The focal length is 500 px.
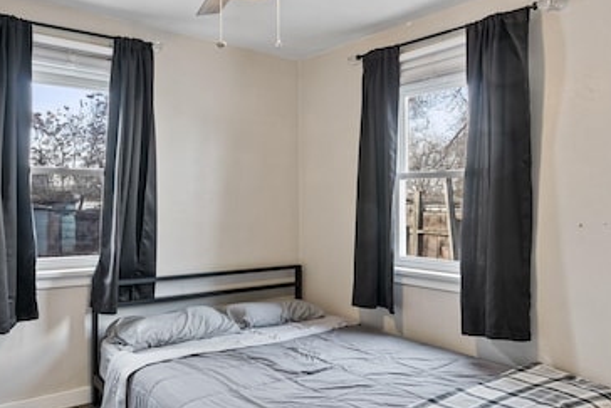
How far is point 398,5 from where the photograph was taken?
317cm

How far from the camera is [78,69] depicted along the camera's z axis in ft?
10.1

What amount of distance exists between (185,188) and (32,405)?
1701mm

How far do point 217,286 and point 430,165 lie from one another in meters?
1.77

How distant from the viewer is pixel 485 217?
2.89m

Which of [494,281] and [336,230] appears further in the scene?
[336,230]

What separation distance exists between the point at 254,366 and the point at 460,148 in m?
1.88

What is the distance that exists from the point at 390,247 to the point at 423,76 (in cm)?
117

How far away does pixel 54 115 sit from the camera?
306 centimetres

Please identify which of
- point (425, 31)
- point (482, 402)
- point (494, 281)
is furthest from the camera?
point (425, 31)

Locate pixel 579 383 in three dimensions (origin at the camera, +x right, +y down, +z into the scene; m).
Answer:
(1.29, 0.86, 2.53)

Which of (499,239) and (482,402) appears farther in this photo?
(499,239)

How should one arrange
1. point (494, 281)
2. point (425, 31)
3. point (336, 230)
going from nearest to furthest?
point (494, 281), point (425, 31), point (336, 230)

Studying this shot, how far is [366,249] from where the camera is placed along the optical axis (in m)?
3.49

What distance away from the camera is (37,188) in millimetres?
2984

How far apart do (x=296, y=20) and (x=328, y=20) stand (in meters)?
0.21

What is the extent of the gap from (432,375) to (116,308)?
6.19ft

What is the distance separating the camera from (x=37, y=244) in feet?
9.80

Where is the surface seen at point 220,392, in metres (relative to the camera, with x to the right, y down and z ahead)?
(-0.40, 0.87, 2.28)

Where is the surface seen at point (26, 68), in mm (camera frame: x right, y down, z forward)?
(-1638, -794, 2751)

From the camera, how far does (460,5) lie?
3183 millimetres

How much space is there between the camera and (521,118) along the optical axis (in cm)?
283

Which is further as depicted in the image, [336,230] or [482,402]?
[336,230]
